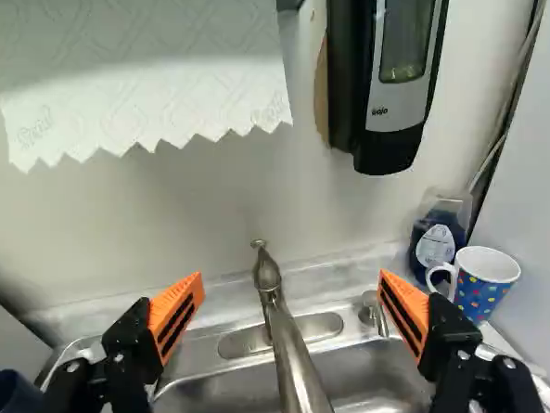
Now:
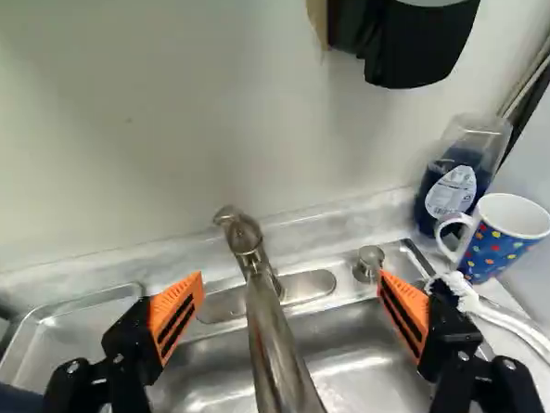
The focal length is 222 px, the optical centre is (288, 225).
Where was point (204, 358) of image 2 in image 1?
[221, 397]
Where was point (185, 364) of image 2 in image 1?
[200, 400]
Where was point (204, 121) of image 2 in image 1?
[242, 191]
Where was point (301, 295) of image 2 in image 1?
[313, 334]
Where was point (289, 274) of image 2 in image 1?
[302, 315]
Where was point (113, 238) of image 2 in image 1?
[157, 278]
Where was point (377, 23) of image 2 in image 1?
[358, 140]
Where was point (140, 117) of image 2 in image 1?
[199, 189]
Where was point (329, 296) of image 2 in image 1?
[338, 337]
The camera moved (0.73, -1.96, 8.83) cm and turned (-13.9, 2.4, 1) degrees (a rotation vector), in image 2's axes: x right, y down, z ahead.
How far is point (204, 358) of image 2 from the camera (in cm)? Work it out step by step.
Same point in image 1: (221, 397)
Lens distortion: small
Without the rotation = (221, 397) rotated by (13.9, -2.4, -1) degrees = (223, 326)
Disparity in y = 326 - 358 = -32 px
Pixels from centre = 326 - 225 = 101 px
Depth = (focal length · move down - pixels from centre · move ahead) / disparity = (222 · (-1.96) - 101 · 8.83) / (-32) = (-435.12 - 891.83) / (-32) = -1326.95 / (-32) = 41.5 cm
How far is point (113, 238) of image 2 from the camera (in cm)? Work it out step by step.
Same point in image 1: (157, 278)
Lens distortion: small
Without the rotation = (157, 278) rotated by (13.9, -2.4, -1) degrees = (149, 226)
Disparity in x = 149 - 113 = 36 px
Pixels from centre = 149 - 288 = -139 px
Depth = (focal length · move right - pixels from centre · move ahead) / disparity = (222 · 0.73 - (-139) · 8.83) / 36 = (162.06 - (-1227.37)) / 36 = 1389.43 / 36 = 38.6 cm
